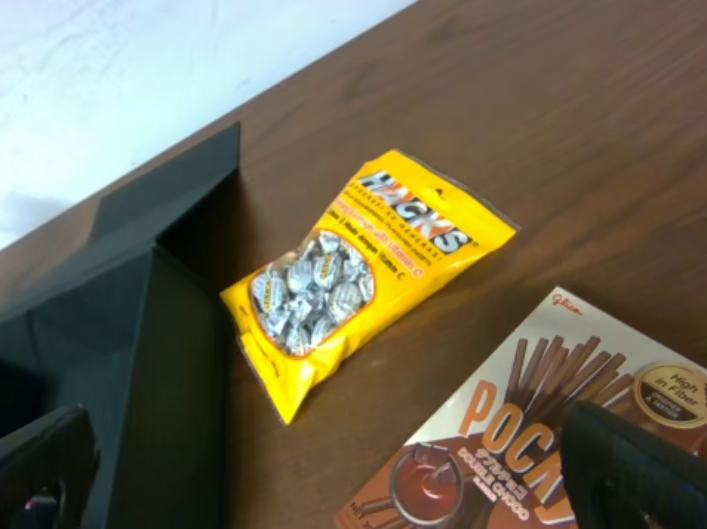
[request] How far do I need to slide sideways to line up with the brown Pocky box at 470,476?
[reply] 6 centimeters to the right
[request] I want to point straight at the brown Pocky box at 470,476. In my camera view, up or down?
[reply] Down
